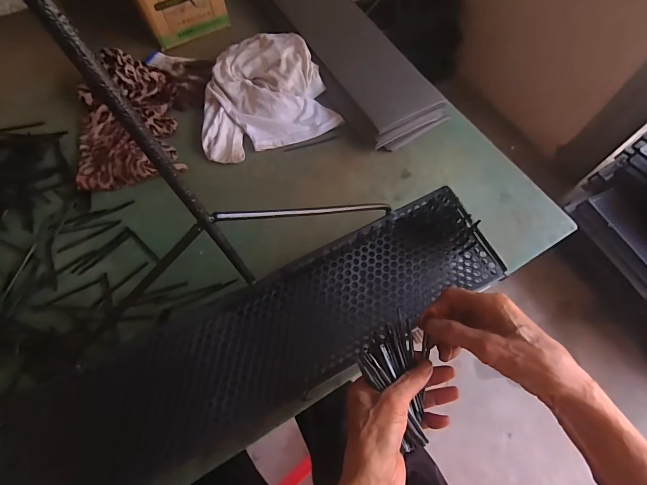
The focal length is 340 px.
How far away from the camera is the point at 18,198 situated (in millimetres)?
580

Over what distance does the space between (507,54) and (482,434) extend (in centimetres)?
136.1

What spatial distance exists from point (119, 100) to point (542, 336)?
1.147 ft

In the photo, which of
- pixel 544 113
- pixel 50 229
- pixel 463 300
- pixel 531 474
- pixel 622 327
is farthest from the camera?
pixel 544 113

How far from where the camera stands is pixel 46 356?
0.46m

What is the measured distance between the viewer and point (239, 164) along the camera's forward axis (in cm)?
60.0

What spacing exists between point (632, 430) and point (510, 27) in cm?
145.4

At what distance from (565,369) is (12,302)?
68.8cm

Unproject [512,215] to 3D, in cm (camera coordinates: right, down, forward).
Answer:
(32.6, -4.7, 57.4)

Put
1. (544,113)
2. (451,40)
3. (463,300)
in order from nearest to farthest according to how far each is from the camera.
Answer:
(463,300) < (544,113) < (451,40)

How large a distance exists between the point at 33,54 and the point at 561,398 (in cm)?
112.2

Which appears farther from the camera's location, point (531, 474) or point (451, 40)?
point (451, 40)

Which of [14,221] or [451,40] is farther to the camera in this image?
[451,40]

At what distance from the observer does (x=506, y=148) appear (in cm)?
144.3

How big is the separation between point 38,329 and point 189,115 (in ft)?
1.38

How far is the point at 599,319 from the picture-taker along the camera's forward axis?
107.2 centimetres

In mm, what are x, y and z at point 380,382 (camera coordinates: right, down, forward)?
(55, 135, 322)

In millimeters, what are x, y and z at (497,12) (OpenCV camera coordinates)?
(667, -875, 1276)

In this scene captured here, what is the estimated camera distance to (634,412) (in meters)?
1.03

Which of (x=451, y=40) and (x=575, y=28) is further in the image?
(x=451, y=40)

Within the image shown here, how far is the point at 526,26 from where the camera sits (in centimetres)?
119.9

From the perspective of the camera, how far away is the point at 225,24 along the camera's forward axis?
75.3 cm

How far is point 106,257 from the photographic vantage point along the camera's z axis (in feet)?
1.77
